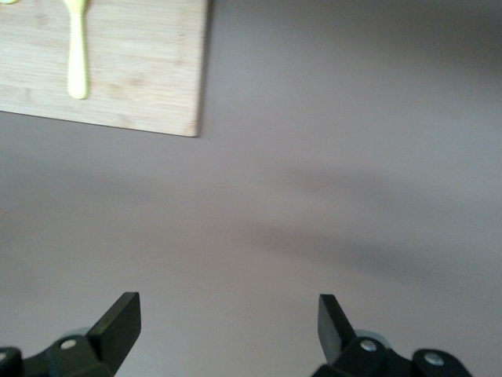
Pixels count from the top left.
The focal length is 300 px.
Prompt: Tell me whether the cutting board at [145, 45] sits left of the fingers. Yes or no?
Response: yes

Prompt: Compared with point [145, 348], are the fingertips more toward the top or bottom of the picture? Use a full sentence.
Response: The fingertips are closer to the top edge than point [145, 348].

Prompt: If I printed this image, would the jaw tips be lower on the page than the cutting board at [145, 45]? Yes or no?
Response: Yes.

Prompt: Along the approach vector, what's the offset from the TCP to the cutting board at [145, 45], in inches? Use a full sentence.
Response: The remaining forward travel before the fingers are even with the cutting board at [145, 45] is 10.1 inches.

